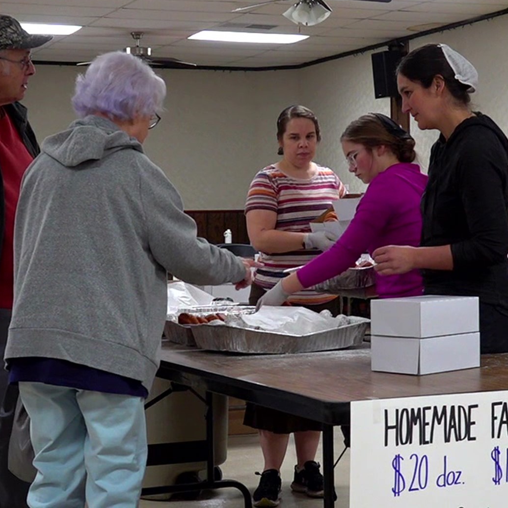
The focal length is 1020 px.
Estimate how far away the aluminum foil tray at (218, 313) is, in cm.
276.6
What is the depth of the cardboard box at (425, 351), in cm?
219.9
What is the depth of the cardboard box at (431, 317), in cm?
218.0
